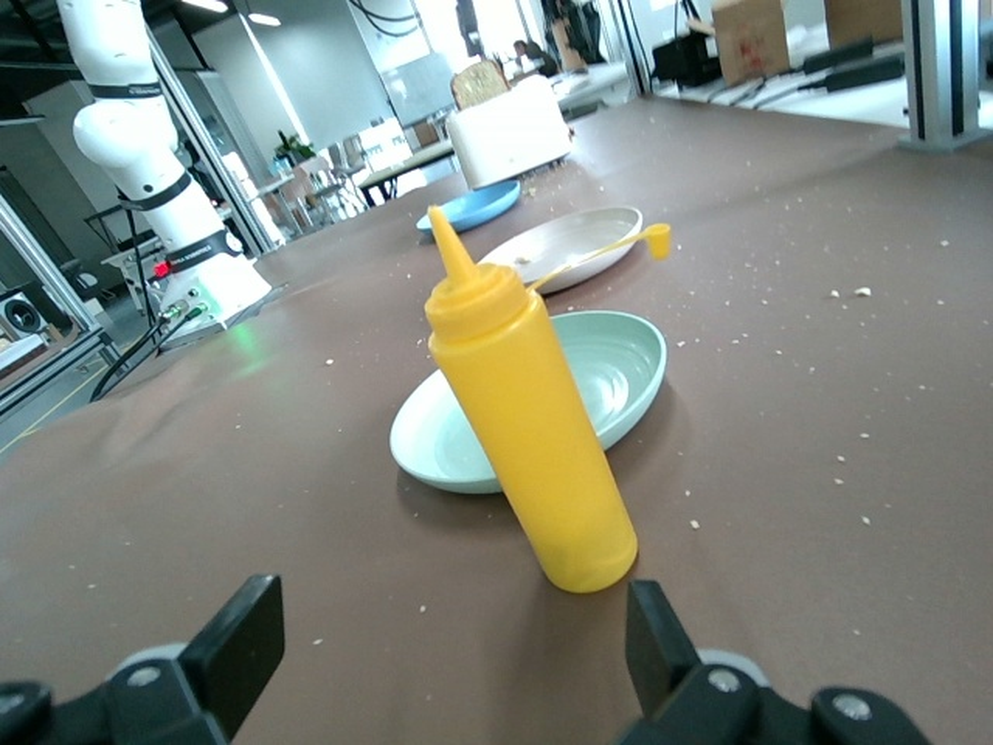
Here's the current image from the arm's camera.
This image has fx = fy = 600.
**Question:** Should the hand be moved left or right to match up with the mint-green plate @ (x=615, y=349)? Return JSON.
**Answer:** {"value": "right"}

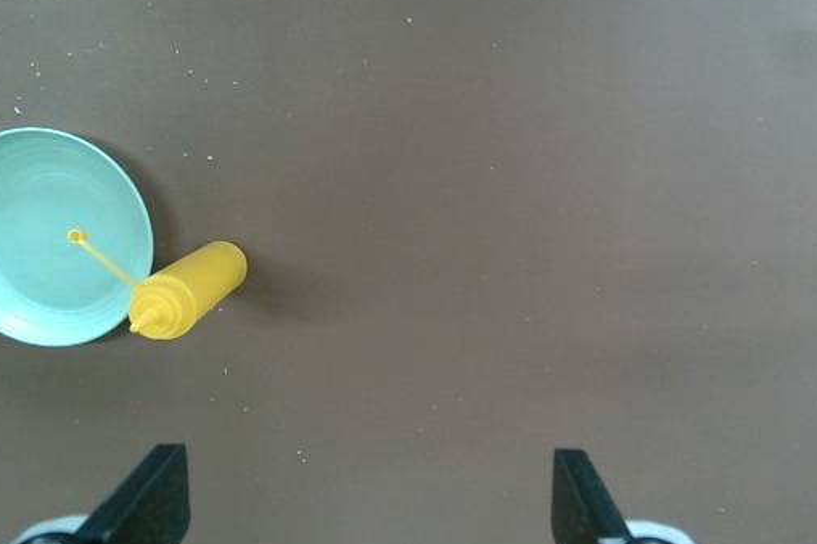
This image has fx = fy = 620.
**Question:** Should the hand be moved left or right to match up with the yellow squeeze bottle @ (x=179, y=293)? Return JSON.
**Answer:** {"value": "left"}

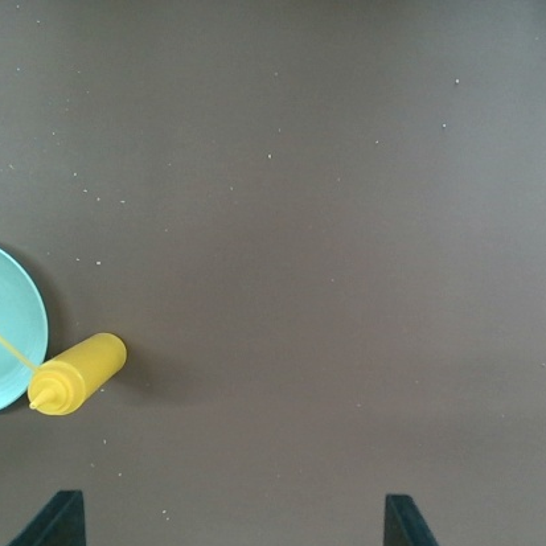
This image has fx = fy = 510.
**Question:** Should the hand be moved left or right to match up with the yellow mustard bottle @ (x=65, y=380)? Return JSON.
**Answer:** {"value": "left"}

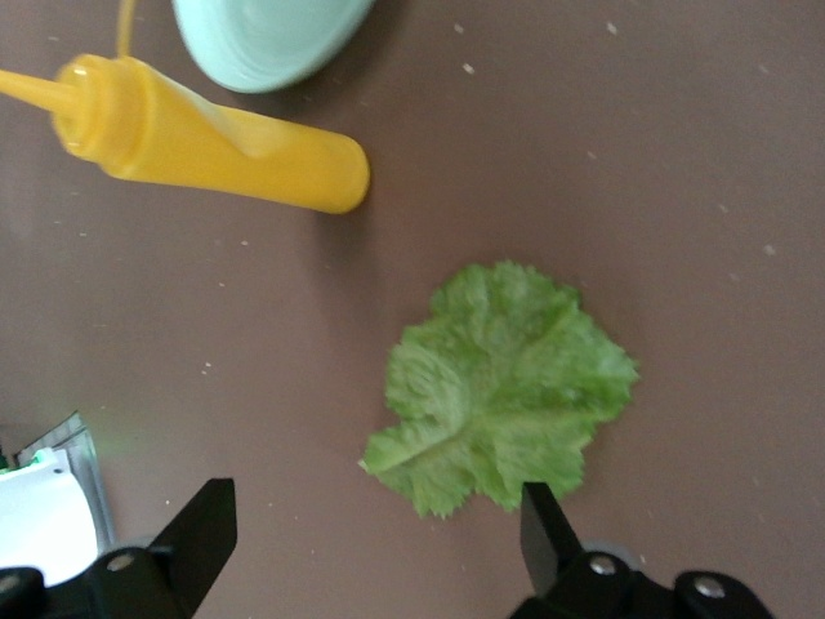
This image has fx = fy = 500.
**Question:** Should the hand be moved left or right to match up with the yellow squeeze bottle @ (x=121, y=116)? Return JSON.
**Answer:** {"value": "left"}

